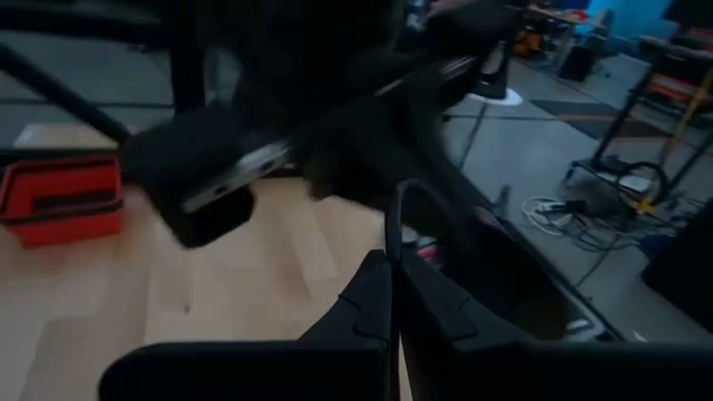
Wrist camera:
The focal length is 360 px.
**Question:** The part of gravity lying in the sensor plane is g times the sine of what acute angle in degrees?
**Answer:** 54 degrees.

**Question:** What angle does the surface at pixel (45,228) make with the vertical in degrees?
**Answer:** 6 degrees.

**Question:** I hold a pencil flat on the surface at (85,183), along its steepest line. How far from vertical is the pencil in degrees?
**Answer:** 48 degrees.

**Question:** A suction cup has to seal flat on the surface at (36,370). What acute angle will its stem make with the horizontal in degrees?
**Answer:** 90 degrees.

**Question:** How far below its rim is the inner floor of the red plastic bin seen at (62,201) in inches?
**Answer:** 1.6 inches.

